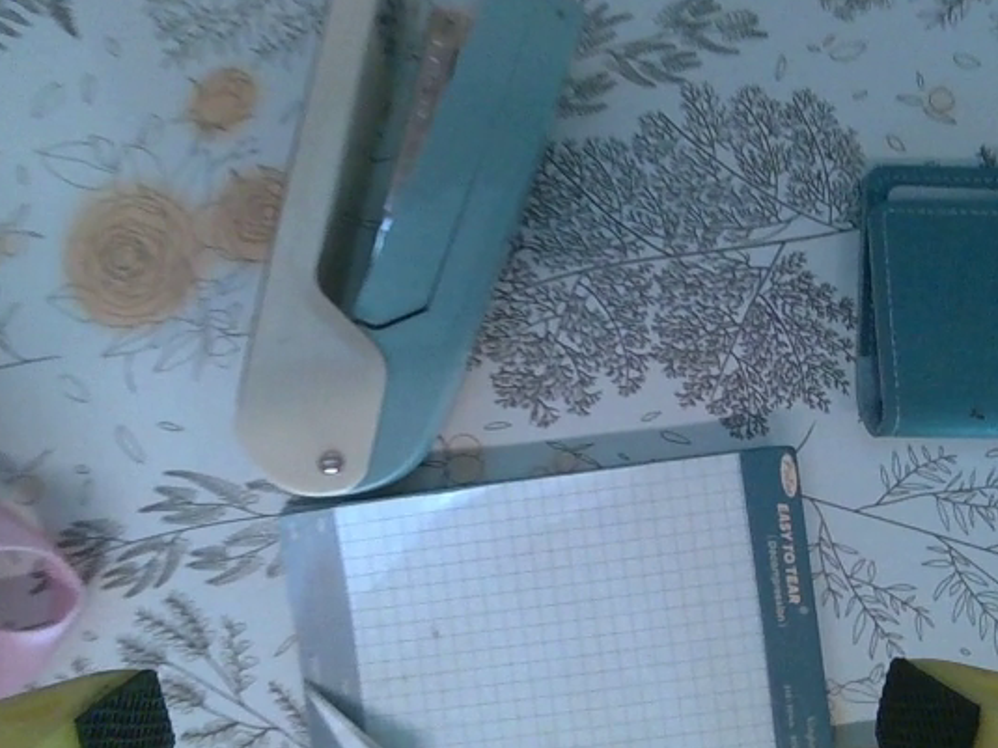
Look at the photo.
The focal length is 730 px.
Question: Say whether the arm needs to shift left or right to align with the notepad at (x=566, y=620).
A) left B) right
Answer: B) right

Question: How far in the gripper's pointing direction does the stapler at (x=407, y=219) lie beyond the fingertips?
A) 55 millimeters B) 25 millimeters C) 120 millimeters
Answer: C) 120 millimeters

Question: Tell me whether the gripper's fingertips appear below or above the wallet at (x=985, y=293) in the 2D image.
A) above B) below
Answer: B) below

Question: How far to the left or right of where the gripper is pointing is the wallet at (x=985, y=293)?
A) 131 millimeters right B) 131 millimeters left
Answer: A) 131 millimeters right

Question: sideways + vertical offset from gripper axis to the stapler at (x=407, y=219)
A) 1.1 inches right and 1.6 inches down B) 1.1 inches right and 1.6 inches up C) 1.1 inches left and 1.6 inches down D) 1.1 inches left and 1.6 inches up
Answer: D) 1.1 inches left and 1.6 inches up

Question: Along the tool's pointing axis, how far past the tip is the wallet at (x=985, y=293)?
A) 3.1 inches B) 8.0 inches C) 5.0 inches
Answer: C) 5.0 inches

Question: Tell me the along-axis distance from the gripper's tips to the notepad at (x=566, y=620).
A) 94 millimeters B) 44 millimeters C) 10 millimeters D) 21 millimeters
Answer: A) 94 millimeters

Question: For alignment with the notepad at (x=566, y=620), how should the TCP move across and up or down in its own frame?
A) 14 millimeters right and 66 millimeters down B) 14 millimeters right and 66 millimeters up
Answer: A) 14 millimeters right and 66 millimeters down

